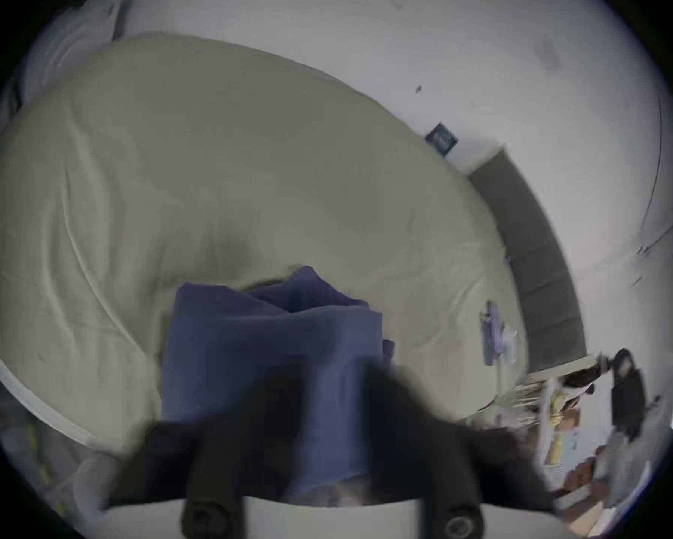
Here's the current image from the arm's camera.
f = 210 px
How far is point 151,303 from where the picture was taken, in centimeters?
Around 13.6 centimeters.

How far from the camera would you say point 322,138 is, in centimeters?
Roughly 36.4 centimeters from the viewpoint.

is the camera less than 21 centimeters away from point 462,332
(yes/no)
no

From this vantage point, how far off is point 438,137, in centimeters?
93.6 centimeters or so.

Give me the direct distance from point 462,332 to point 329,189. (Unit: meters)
My estimate is 0.385 meters.

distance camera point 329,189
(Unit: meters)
It's roughly 0.311 meters from the lens.

